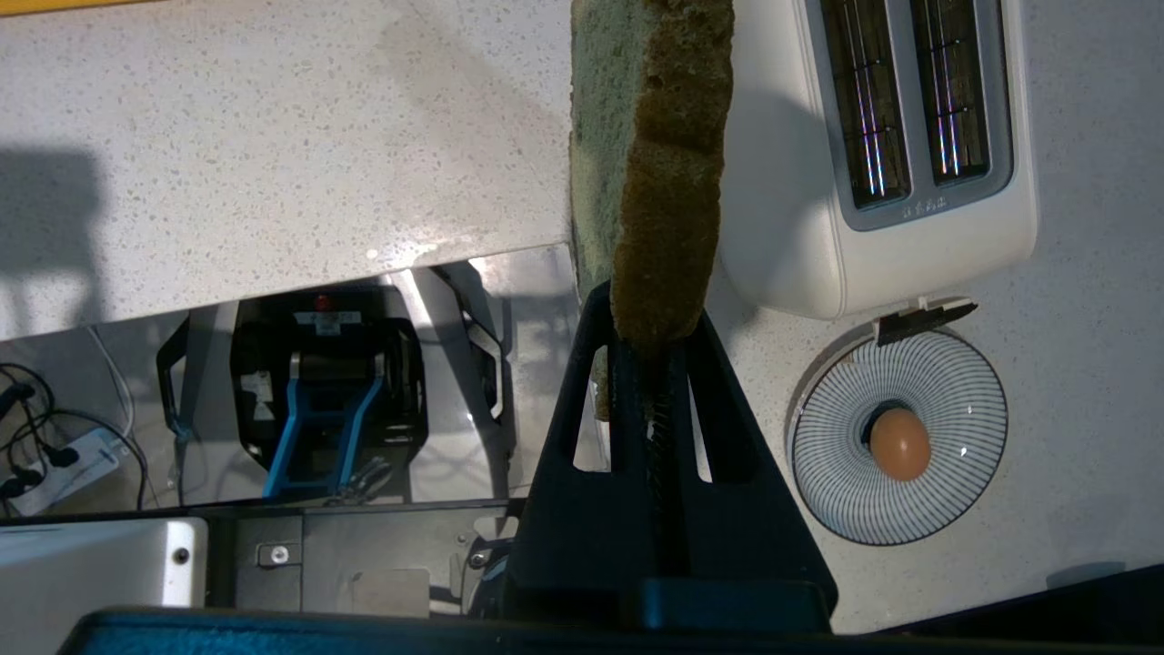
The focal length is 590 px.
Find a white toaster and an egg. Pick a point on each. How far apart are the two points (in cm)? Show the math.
White toaster: pixel (910, 136), depth ≈ 27.2 cm
Egg: pixel (899, 444), depth ≈ 46.6 cm
Gap in the image plane ≈ 20.8 cm
Depth gap = 46.6 − 27.2 = 19.4 cm
Distance = √(gap in the image plane² + depth gap²) = √(20.8² + 19.4²) = 28.4 cm
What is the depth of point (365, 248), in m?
0.412
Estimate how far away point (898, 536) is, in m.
0.495
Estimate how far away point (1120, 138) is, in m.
0.473
